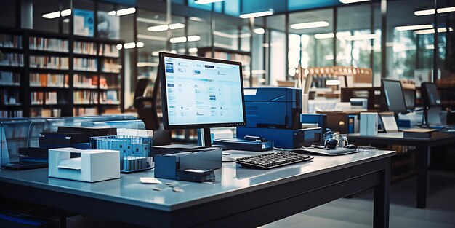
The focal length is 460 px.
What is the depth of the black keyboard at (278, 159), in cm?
208.6
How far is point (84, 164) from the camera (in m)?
1.676
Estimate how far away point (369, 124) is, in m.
4.355
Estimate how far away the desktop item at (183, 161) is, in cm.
176.3
